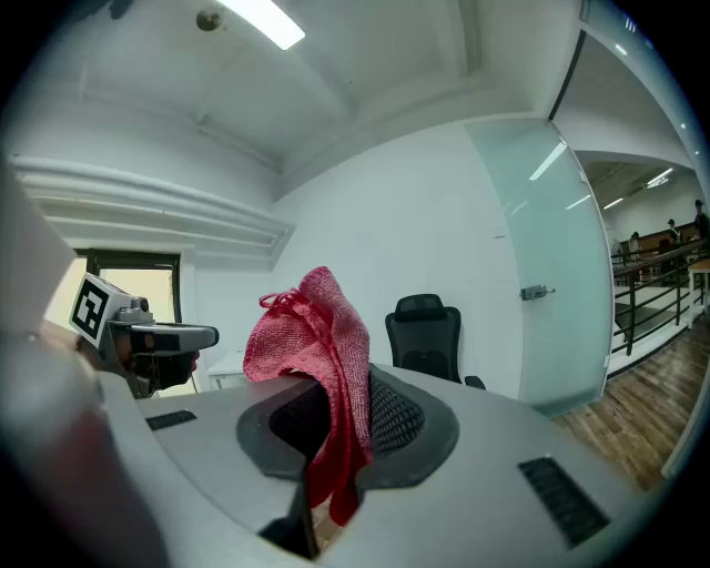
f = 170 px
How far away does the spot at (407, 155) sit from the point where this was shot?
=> 4.0 ft
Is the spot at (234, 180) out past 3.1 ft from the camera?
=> yep
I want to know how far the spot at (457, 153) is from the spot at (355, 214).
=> 3.4 ft
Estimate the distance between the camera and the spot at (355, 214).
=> 4.8 ft
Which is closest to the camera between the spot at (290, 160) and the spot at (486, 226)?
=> the spot at (486, 226)
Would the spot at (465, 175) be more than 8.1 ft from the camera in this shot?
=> nope
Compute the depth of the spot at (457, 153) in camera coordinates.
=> 3.4 ft
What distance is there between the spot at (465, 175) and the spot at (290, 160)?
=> 7.3 ft
